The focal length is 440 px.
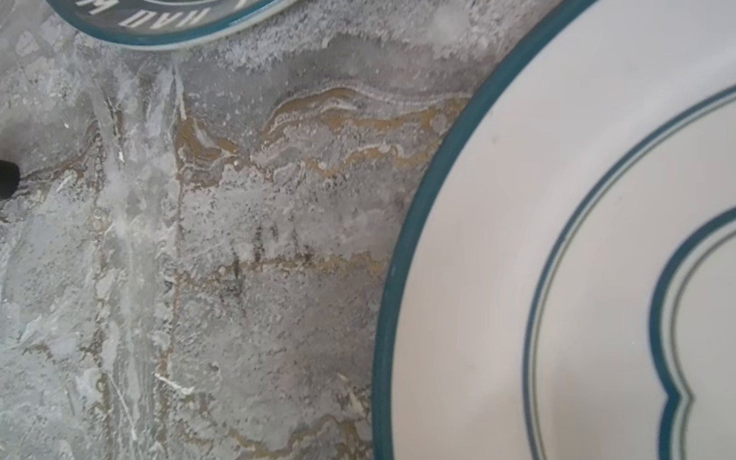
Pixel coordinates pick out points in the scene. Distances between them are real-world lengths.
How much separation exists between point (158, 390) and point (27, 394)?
6.7 centimetres

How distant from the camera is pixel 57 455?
0.147 meters

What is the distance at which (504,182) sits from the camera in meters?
0.105

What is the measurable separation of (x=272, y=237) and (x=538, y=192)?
79 millimetres

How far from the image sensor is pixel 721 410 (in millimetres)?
101

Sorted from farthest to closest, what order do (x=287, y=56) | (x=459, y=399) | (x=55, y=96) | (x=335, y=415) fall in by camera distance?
(x=55, y=96) → (x=287, y=56) → (x=335, y=415) → (x=459, y=399)

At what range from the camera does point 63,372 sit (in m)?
0.154

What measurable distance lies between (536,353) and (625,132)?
5.1 cm

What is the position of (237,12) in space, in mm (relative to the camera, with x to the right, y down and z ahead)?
(-40, -61, 135)

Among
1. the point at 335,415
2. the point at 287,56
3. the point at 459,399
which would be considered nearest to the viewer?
the point at 459,399

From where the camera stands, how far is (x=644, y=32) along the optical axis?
0.345ft

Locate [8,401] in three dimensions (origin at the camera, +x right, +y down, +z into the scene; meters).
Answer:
(-0.148, 0.066, 0.159)

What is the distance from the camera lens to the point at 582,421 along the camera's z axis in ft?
0.346

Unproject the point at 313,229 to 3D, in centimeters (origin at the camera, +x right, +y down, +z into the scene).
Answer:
(-1.8, 0.0, 13.8)

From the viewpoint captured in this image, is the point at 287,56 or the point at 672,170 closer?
the point at 672,170

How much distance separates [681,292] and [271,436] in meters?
0.111

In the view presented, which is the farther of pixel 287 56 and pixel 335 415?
pixel 287 56

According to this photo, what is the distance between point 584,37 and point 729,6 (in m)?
0.027

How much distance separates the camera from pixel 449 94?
13.5cm

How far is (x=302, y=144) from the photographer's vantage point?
14.5 cm

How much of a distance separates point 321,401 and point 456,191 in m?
0.068

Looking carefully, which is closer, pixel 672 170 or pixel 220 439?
pixel 672 170

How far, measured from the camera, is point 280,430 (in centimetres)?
12.6
